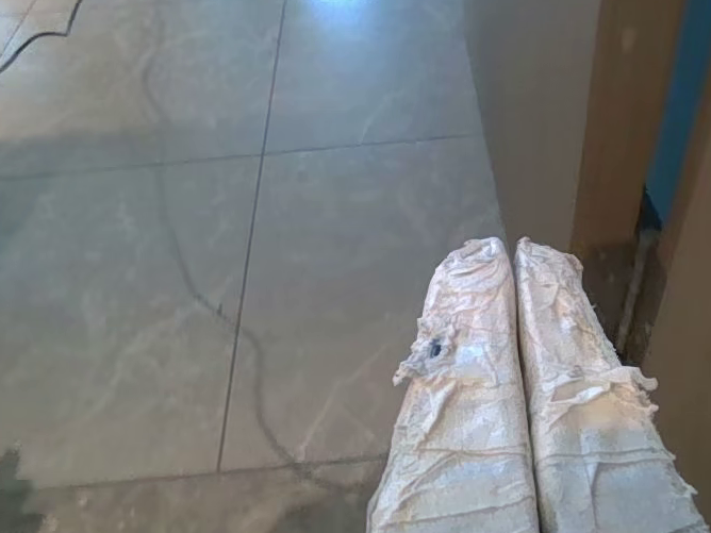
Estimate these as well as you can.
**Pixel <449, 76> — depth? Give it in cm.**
Approx. 135.6 cm

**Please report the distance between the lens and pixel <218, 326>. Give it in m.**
Approx. 1.000 m

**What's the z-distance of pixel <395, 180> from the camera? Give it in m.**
Approx. 1.165 m

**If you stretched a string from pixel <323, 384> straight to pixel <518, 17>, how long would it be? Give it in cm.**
Approx. 50.6 cm

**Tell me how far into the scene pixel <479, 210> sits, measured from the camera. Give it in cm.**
Approx. 109.0 cm

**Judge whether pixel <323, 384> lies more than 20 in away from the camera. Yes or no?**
Yes

